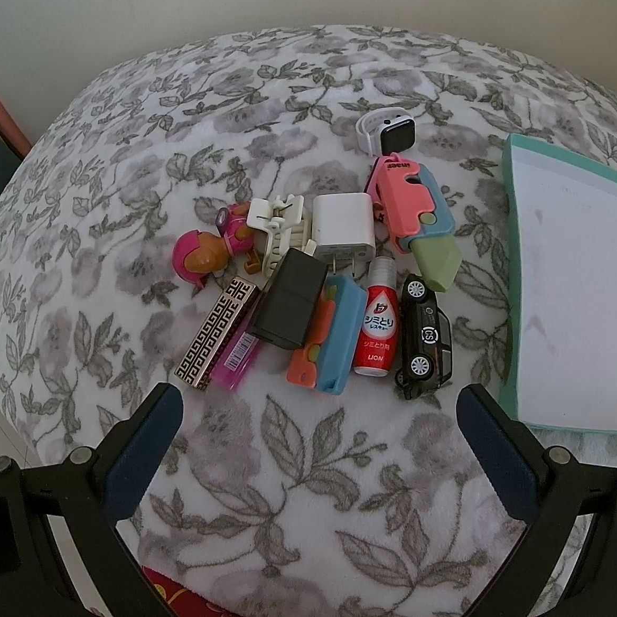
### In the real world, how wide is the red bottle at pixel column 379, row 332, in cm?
2.0 cm

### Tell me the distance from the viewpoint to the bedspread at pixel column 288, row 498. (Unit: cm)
16.6 cm

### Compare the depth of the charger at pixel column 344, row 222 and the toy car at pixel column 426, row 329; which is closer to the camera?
the toy car

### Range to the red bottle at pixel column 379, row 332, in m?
0.181 m

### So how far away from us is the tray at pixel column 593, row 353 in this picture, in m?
0.166 m

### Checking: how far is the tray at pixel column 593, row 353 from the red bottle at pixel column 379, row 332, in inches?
6.4 in

